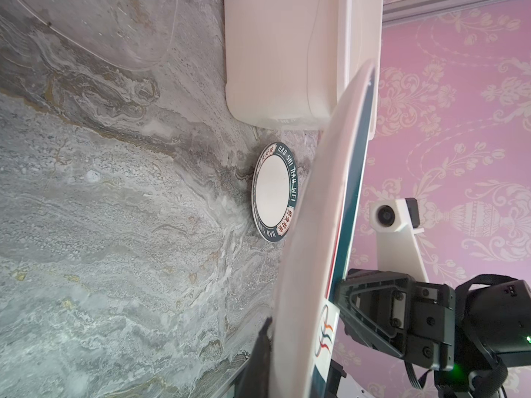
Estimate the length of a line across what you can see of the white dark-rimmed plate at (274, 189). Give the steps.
Actual size ≈ 18.0 cm
Opposite edges: (274, 142), (274, 241)
Size in pixels = 241 - 142 = 99 px
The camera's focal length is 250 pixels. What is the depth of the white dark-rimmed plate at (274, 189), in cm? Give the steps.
Distance = focal length * actual size / size in pixels = 250 * 18.0 / 99 = 45.5 cm
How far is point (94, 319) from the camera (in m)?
0.228
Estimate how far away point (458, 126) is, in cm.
60.6
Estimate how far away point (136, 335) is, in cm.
26.6
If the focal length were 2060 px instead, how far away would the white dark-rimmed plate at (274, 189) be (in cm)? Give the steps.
Distance = focal length * actual size / size in pixels = 2060 * 18.0 / 99 = 374.5 cm
